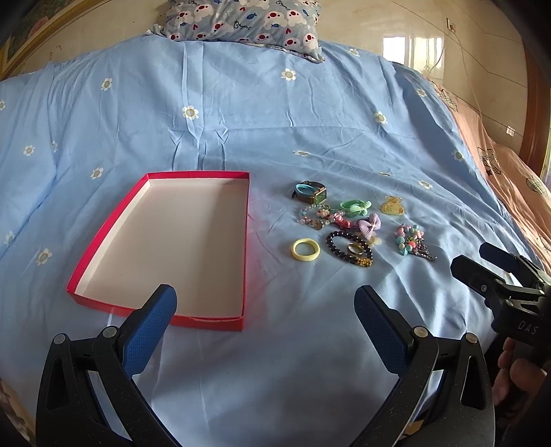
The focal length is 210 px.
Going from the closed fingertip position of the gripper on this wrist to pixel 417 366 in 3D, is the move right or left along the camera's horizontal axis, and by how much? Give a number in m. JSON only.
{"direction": "right", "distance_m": 0.050}

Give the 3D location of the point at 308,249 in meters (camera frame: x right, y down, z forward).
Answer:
(0.054, 0.029, 0.261)

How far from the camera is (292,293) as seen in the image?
211 millimetres

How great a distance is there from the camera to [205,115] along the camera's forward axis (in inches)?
20.08

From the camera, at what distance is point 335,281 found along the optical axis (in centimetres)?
21.8

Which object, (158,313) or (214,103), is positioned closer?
(158,313)

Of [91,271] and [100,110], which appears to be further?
[100,110]

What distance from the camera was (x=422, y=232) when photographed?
10.72 inches

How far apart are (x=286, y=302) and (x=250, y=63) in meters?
0.644

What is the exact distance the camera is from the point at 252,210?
336mm

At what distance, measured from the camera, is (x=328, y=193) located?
1.226ft

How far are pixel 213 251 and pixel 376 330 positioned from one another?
0.216 meters

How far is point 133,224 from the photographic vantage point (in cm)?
29.1

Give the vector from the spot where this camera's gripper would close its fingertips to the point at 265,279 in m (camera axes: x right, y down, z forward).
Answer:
(0.000, 0.023, 0.097)

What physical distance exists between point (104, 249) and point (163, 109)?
0.430m

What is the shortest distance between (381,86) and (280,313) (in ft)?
2.647

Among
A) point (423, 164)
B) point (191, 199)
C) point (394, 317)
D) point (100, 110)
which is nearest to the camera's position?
point (394, 317)

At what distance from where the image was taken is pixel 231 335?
0.575 ft

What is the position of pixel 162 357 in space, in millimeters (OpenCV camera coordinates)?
(-94, 119, 150)

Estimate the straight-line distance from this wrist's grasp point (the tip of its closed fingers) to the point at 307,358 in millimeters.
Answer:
88

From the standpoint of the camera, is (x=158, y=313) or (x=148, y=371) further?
(x=148, y=371)

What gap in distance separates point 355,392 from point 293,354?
0.066 metres

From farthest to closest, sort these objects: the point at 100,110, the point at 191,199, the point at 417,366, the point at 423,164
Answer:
the point at 423,164 > the point at 100,110 > the point at 191,199 > the point at 417,366

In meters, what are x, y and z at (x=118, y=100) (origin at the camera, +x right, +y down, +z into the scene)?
(-0.436, -0.373, 0.436)

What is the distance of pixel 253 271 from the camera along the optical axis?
23.6 centimetres

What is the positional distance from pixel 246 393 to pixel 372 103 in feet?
2.533

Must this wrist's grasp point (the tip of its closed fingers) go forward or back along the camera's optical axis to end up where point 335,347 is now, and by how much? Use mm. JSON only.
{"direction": "forward", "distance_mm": 28}
